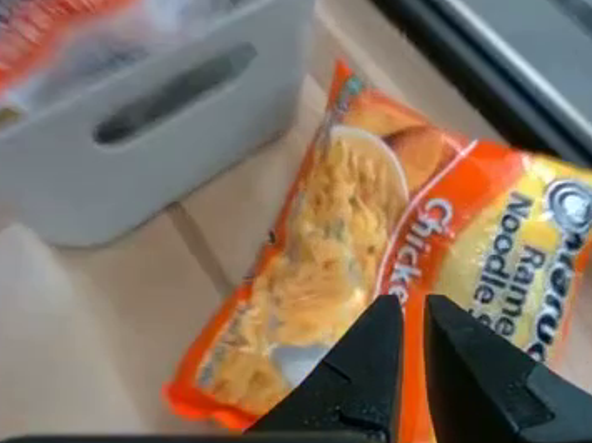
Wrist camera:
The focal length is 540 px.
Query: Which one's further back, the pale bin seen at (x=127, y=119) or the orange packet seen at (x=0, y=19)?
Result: the pale bin
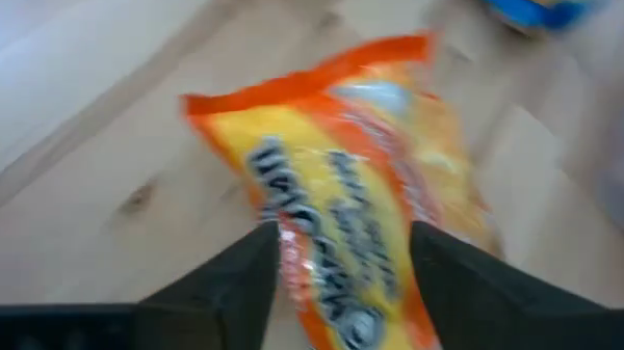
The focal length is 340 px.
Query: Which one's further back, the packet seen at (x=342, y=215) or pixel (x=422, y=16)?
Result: pixel (x=422, y=16)
